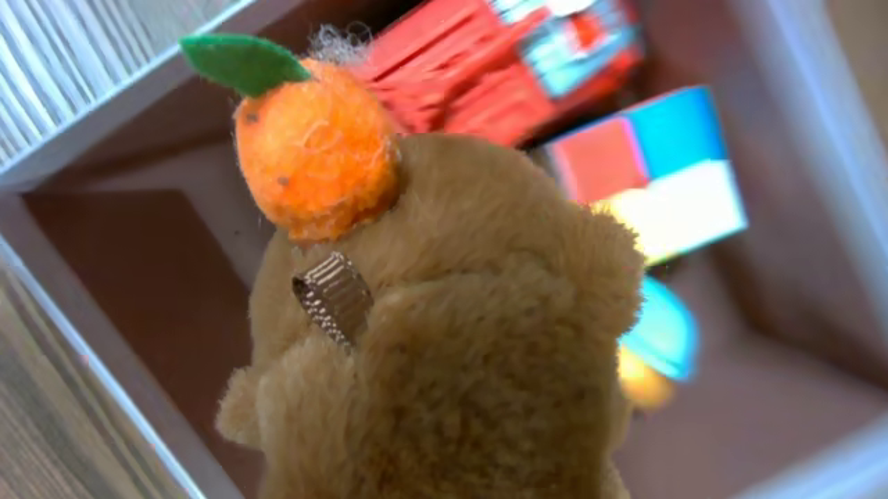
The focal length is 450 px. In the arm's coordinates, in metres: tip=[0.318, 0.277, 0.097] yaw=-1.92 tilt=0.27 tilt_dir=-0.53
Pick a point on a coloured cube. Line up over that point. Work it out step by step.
Coloured cube: pixel (654, 167)
Going straight down, the gripper lands at: (432, 335)
Error right in the image ≈ 0.072 m
Error up in the image ≈ 0.053 m
Image right, in the arm's axes = (cos(yaw), sin(yaw)) = (cos(-1.92), sin(-1.92)) = (-0.342, -0.940)
Image up, in the arm's axes = (-sin(yaw), cos(yaw)) = (0.940, -0.342)
Move = error right × image right + error up × image up = 0.072 × (-0.342, -0.940) + 0.053 × (0.940, -0.342) = (0.025, -0.086) m
Goal = tip + move = (0.318, 0.277) + (0.025, -0.086) = (0.343, 0.191) m
Length of the move = √(0.025² + (-0.086)²) = 0.090 m
Lined up to begin with (within 0.02 m)? 0.090 ≥ 0.02, so no
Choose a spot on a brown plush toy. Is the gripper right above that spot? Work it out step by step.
Brown plush toy: pixel (459, 347)
Going straight down, the gripper lands at: (432, 335)
Error right in the image ≈ 0.001 m
Error up in the image ≈ 0.026 m (measured in the arm's xy plane; from this camera angle, the point appears below the landing spot)
Image right, in the arm's axes = (cos(yaw), sin(yaw)) = (cos(-1.92), sin(-1.92)) = (-0.342, -0.940)
Image up, in the arm's axes = (-sin(yaw), cos(yaw)) = (0.940, -0.342)
Move = error right × image right + error up × image up = 0.001 × (-0.342, -0.940) + 0.026 × (0.940, -0.342) = (0.024, -0.010) m
Goal = tip + move = (0.318, 0.277) + (0.024, -0.010) = (0.342, 0.267) m
Length of the move = √(0.024² + (-0.010)²) = 0.026 m
Lined up (within 0.02 m)? 0.026 ≥ 0.02, so no
